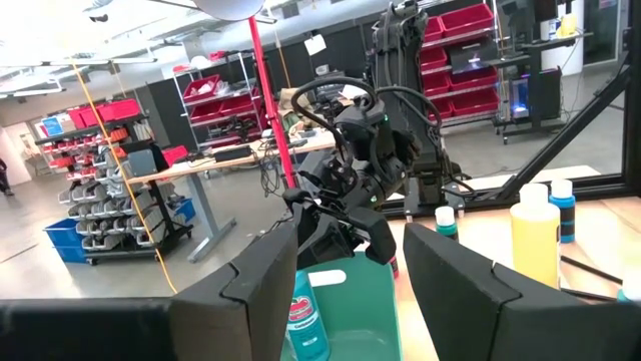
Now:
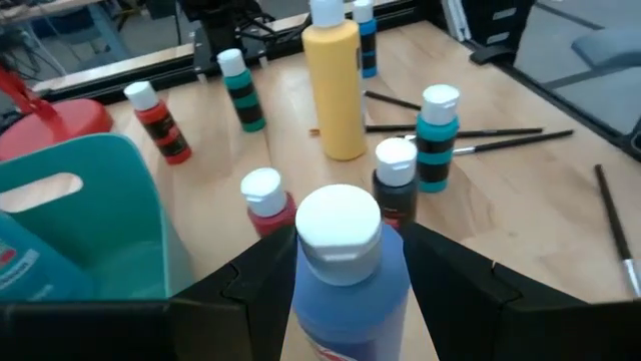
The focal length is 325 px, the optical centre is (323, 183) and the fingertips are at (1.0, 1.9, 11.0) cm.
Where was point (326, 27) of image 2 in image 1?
[531, 209]
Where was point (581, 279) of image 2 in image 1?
out of view
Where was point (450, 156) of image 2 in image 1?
out of view
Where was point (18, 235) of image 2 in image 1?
[314, 300]
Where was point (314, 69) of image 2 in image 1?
[518, 238]
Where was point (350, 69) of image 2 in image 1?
[550, 242]
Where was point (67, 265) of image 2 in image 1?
[323, 329]
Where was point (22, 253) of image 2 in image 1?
[313, 311]
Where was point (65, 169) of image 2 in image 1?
[340, 268]
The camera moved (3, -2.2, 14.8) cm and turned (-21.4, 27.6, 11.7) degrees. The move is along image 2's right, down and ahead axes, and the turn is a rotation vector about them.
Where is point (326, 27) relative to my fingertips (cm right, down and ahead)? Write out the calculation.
Same point in image 1: (531, 209)
Lens distortion: small
Without the rotation = (531, 209) rotated by (21.4, -27.6, -11.7) degrees = (346, 65)
Disparity in y = 65 - 27 = 38 px
Pixels from centre = 65 - 183 = -118 px
Depth = (focal length * move down - pixels from centre * move ahead) / disparity = (325 * (-2.2) - (-118) * 14.8) / 38 = (-715 - (-1746.4)) / 38 = 1031.4 / 38 = 27.1 cm
Right of the camera = (x - centre x) * depth / focal length = (326 - 323) * 27.1 / 325 = 0.3 cm
Down from the camera = (y - centre y) * depth / focal length = (27 - 183) * 27.1 / 325 = -13.0 cm
From the fingertips = (right, down, depth) - fingertips = (0.3, -13.0, 27.1) - (1.0, 1.9, 11.0) = (-0.7, -14.9, 16.1) cm
Is that point where the fingertips would close? no
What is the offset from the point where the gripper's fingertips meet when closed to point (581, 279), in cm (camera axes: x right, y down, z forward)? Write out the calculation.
Same point in image 1: out of view, so can't triangulate
Estimated depth: about 23.6 cm
Right of the camera: about 19.0 cm
Down from the camera: about 7.0 cm
From the fingertips = (right, down, depth) - fingertips = (19.0, 7.0, 23.6) - (1.0, 1.9, 11.0) = (18.0, 5.1, 12.6) cm
Is that point where the fingertips would close? no
